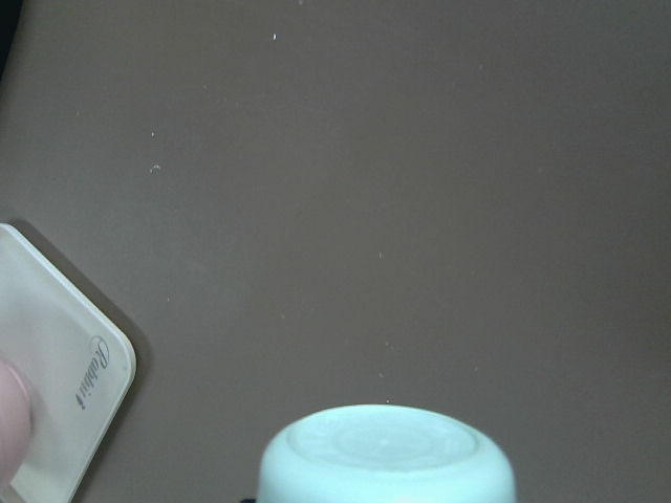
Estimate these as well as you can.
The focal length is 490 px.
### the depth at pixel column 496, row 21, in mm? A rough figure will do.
275 millimeters, roughly.

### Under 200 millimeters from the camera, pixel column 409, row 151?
no

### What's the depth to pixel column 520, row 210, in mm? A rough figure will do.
I'd estimate 294 millimeters.

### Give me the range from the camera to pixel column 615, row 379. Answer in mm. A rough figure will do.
The depth is 294 millimeters.

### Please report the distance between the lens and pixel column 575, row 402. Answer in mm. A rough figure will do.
The depth is 308 millimeters.

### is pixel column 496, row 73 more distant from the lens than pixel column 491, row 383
no

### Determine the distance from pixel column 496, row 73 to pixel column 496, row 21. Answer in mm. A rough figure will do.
28 millimeters

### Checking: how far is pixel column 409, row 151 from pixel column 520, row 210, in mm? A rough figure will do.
Around 78 millimeters, point to point.

